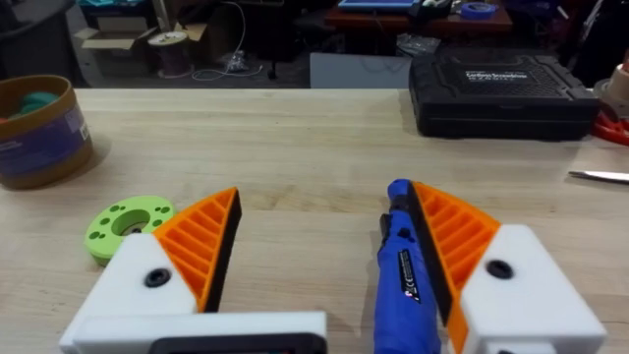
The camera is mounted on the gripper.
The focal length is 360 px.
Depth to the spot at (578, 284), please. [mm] 321 mm.
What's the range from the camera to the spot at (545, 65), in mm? Maybe 550 mm.
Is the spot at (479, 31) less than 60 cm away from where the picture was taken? no
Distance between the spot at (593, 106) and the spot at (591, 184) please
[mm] 112 mm or so.
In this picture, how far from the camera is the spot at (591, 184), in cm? About 42.5 cm.
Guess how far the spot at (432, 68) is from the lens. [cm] Maybe 55.7 cm.
